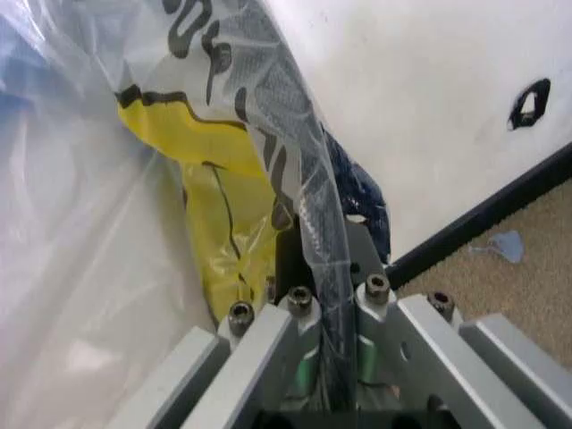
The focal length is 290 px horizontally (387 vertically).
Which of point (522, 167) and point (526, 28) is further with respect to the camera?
point (522, 167)

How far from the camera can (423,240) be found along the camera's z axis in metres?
0.512

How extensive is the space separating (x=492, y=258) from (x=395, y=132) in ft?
0.813

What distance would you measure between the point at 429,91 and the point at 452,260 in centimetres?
24.9

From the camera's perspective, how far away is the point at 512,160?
457mm

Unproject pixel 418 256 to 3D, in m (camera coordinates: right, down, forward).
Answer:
(0.247, 0.057, 0.524)

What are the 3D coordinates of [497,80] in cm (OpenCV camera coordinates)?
(29.6, -13.9, 39.5)

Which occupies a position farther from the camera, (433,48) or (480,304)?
(480,304)

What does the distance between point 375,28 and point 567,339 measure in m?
0.397

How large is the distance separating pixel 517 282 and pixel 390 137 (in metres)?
0.267

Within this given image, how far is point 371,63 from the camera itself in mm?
366

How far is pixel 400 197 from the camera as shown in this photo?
463 millimetres

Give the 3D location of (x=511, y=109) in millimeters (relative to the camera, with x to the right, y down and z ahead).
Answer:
(334, -116, 417)

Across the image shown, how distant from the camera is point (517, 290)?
43.8cm

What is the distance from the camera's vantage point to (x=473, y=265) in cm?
49.2

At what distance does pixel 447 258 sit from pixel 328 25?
381mm

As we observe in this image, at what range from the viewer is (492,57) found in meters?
0.380

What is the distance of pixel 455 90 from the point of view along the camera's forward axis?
15.55 inches

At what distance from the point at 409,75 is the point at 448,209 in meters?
0.204

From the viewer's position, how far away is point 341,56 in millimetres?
359

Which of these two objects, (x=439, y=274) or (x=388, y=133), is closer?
(x=388, y=133)
